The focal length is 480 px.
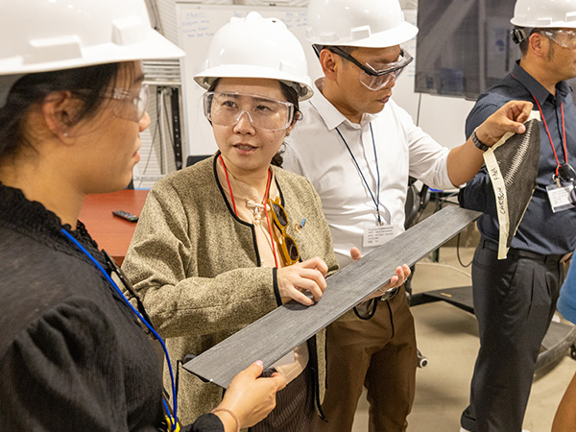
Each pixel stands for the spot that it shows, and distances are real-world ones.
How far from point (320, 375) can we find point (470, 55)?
3383 mm

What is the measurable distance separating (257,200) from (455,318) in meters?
2.98

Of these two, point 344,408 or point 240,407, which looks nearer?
point 240,407

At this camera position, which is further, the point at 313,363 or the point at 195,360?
the point at 313,363

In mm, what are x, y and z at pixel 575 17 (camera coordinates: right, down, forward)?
(1276, -882, 2214)

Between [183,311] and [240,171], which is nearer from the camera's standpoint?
[183,311]

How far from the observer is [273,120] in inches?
54.3

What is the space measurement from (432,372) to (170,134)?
3329 mm

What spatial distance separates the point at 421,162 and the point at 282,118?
0.94 m

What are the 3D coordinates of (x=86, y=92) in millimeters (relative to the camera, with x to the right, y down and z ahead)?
(-280, -172, 663)

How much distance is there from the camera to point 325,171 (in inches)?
72.0

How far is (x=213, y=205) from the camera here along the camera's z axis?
1323mm

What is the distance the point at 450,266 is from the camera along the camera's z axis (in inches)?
190

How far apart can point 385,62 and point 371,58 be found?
62 millimetres

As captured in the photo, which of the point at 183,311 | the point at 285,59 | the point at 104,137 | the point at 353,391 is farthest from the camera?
the point at 353,391

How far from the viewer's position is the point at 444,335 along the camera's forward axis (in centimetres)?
366

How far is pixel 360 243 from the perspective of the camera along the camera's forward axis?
6.07 ft

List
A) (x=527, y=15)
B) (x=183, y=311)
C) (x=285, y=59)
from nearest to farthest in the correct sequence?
(x=183, y=311) < (x=285, y=59) < (x=527, y=15)

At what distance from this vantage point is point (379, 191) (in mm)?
1910

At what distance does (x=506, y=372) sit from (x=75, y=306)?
7.24 ft

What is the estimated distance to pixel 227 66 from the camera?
4.43ft

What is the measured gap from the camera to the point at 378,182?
190cm

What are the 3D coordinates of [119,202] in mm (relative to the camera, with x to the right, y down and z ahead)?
(-1143, -95, 3237)
